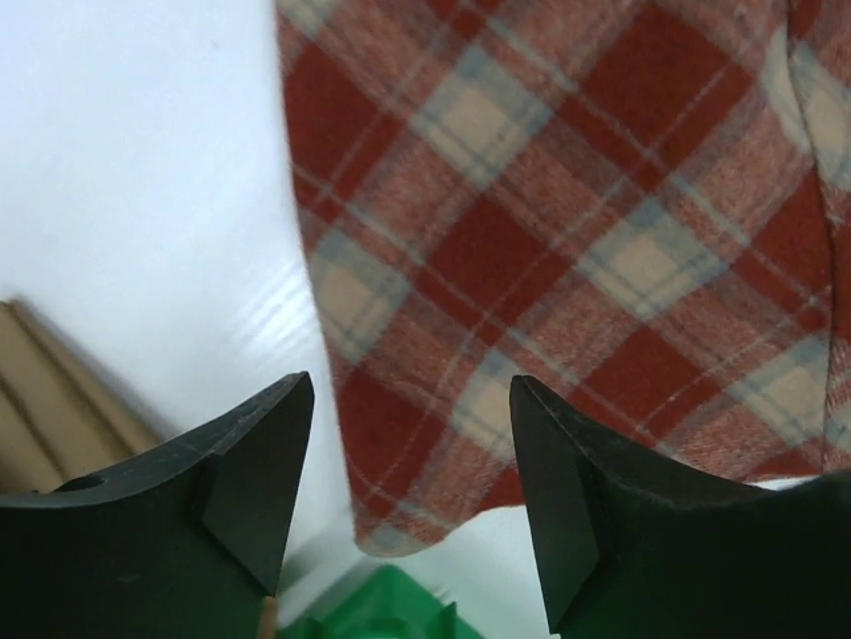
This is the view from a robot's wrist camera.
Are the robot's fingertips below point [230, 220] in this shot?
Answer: Yes
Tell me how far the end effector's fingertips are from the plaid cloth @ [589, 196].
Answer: Approximately 124 millimetres
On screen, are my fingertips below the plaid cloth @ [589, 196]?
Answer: Yes
